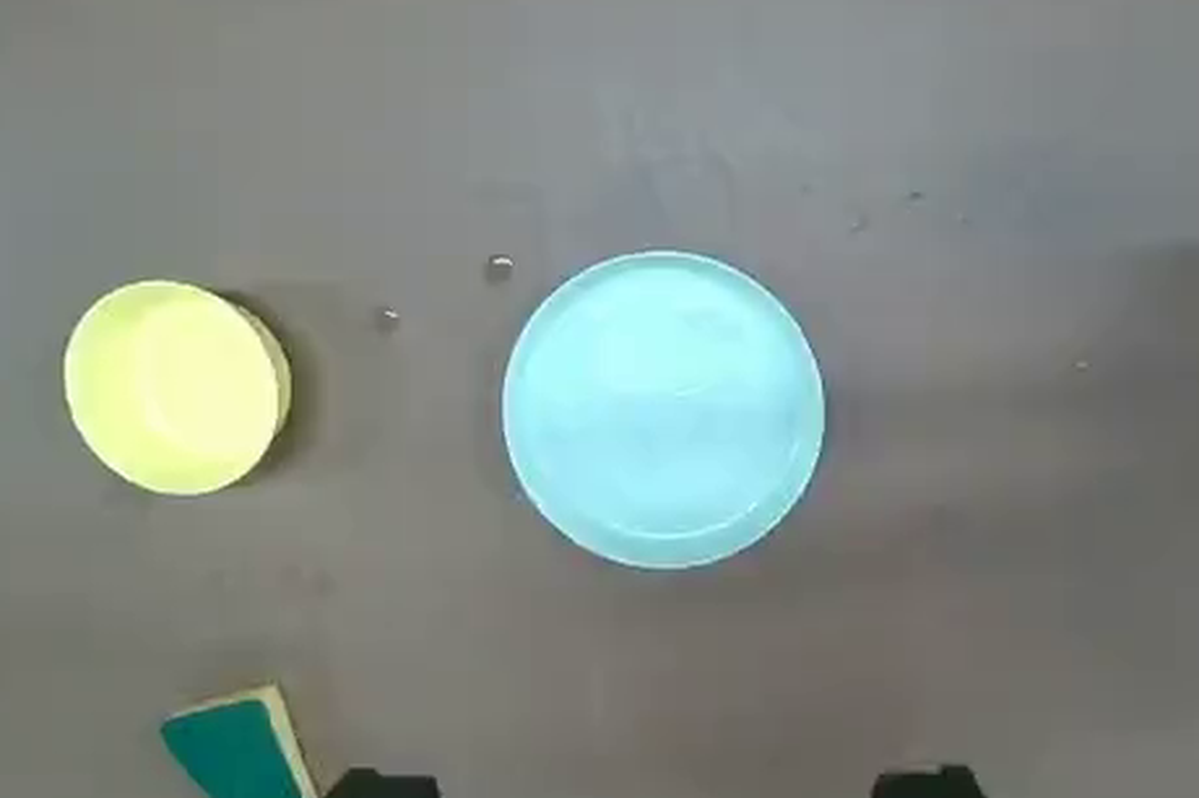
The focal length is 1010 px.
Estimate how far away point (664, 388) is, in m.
0.588
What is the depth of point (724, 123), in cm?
55.8
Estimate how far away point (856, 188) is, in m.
0.565
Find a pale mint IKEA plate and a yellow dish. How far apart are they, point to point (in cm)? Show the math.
Pale mint IKEA plate: at (661, 383), depth ≈ 58.7 cm
Yellow dish: at (178, 378), depth ≈ 58.9 cm
Offset in the image plane ≈ 28.5 cm
Depth offset = 58.9 − 58.7 = 0.2 cm
Straight-line distance = √(offset in the image plane² + depth offset²) = √(28.5² + 0.2²) = 28.5 cm
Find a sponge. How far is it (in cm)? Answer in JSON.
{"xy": [235, 747], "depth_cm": 61.9}
